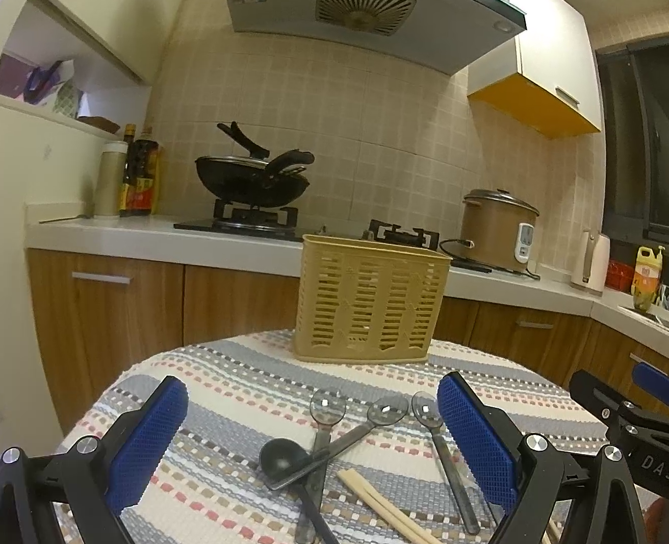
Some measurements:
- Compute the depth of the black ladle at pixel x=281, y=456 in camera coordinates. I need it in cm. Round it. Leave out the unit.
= 19
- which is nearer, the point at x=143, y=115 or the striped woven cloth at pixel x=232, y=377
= striped woven cloth at pixel x=232, y=377
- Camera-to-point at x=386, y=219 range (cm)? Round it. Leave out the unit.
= 117
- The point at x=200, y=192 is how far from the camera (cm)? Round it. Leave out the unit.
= 103
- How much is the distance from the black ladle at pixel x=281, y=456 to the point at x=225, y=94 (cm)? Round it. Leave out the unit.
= 116
